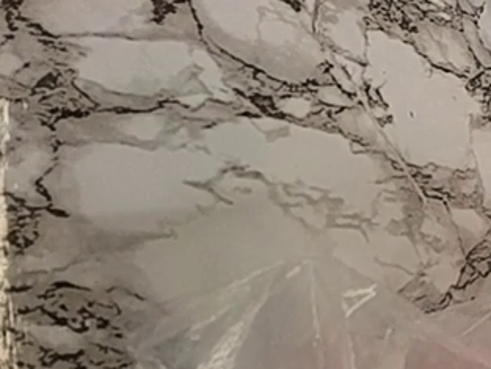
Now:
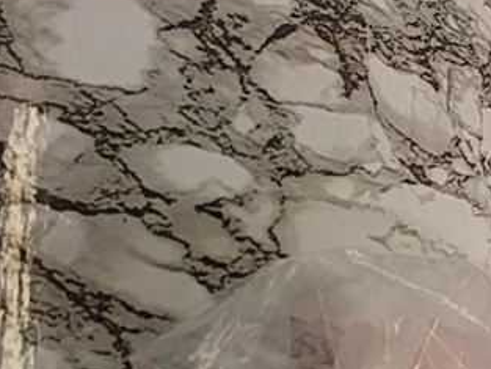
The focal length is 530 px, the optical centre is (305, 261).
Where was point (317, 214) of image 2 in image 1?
[107, 159]
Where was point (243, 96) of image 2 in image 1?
[9, 34]
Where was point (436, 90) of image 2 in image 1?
[297, 10]
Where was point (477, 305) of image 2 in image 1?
[361, 260]
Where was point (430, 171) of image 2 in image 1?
[283, 102]
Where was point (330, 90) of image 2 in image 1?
[132, 16]
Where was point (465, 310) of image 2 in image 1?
[342, 266]
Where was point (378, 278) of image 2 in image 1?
[202, 232]
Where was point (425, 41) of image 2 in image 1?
out of view
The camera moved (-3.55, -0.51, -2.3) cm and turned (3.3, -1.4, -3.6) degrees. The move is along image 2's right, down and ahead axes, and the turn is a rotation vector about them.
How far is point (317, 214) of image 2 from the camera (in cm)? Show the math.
In image 1: (107, 159)
Lens distortion: too large to triangulate
Depth ~ 11.5 cm
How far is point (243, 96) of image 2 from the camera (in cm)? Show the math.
In image 1: (9, 34)
Lens distortion: too large to triangulate
Depth ~ 10.4 cm
